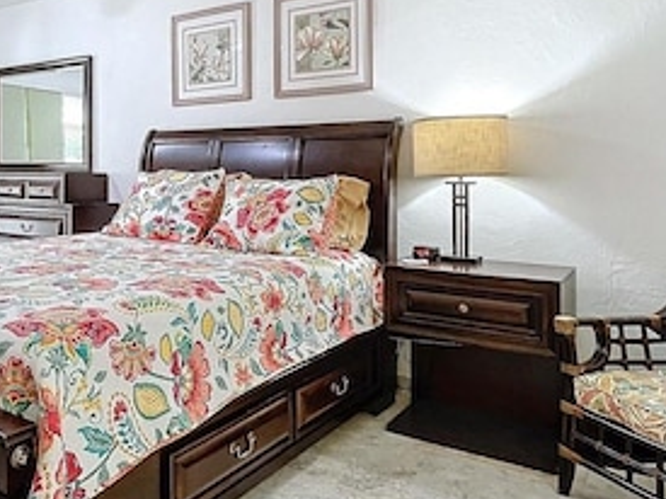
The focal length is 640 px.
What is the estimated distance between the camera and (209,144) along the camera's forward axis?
4024 mm

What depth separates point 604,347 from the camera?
284 centimetres

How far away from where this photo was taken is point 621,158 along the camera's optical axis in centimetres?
325

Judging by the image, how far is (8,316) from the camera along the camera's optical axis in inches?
66.4

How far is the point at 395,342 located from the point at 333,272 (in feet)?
3.03

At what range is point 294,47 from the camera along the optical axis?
3857 mm

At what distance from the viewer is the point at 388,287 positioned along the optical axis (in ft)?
10.6

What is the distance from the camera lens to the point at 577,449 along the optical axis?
272 cm

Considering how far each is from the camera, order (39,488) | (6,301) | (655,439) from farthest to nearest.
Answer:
1. (655,439)
2. (6,301)
3. (39,488)

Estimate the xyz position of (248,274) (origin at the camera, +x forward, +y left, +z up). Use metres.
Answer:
(2.56, 0.36, -0.09)

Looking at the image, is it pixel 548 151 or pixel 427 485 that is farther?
pixel 548 151

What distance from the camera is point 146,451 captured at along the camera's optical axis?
1.80m

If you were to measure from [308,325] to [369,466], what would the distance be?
0.65m

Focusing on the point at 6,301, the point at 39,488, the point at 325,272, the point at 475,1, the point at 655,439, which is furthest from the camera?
the point at 475,1

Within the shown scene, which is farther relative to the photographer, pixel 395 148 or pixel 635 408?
pixel 395 148

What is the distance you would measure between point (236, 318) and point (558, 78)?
6.73 ft

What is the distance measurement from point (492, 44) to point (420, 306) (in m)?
1.39

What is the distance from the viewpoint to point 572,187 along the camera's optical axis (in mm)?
3358

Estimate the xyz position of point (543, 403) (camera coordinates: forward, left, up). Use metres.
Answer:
(3.49, -0.93, -0.69)

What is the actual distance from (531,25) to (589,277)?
4.05ft

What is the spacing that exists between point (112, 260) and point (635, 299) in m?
2.35

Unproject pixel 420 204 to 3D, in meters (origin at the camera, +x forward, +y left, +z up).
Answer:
(3.68, -0.43, 0.27)

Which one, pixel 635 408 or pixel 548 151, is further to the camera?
pixel 548 151
